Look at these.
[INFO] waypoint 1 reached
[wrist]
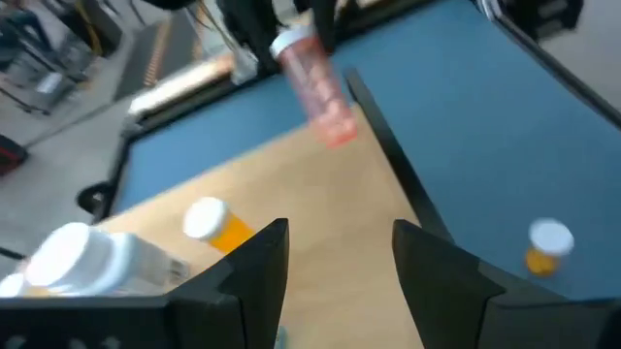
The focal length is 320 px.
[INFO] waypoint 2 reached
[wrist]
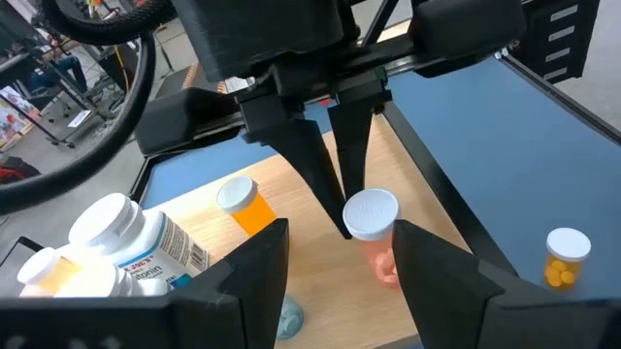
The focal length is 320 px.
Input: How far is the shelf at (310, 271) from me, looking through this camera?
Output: About 8.0 inches
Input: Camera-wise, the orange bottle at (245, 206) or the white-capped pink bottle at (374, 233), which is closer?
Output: The white-capped pink bottle
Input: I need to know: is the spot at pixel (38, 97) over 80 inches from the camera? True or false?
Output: True
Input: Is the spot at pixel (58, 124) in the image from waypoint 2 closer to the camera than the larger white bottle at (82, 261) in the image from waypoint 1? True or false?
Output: False
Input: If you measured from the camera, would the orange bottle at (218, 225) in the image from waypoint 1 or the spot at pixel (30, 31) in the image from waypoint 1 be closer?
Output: The orange bottle at (218, 225) in the image from waypoint 1
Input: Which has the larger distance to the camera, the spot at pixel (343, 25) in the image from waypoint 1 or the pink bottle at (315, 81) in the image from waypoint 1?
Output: The spot at pixel (343, 25) in the image from waypoint 1
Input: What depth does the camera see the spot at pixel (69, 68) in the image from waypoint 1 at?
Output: About 141.3 inches
